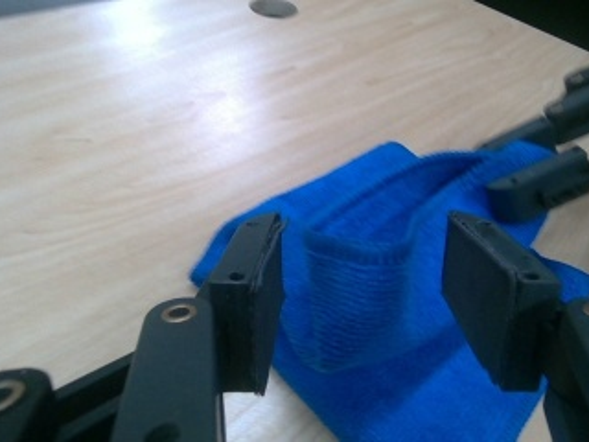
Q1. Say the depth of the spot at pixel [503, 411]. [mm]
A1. The spot at pixel [503, 411] sits about 154 mm away.

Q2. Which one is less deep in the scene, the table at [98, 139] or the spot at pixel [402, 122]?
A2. Pretty sure it's the table at [98, 139].

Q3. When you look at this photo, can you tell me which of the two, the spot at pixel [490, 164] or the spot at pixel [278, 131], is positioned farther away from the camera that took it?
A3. The spot at pixel [278, 131].

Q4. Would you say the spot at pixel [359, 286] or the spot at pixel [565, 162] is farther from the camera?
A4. The more distant is the spot at pixel [565, 162].

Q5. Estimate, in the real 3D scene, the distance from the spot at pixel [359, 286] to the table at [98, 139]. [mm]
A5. It's about 218 mm.

